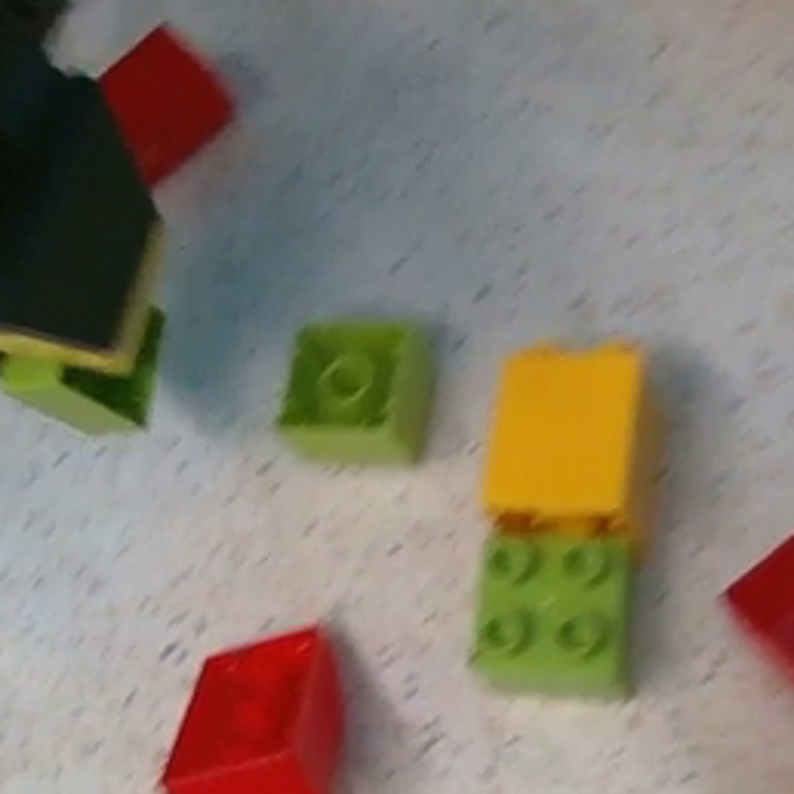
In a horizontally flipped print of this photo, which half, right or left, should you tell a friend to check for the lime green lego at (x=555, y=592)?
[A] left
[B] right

[A] left

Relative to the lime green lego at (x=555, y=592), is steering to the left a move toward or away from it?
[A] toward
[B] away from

[B] away from

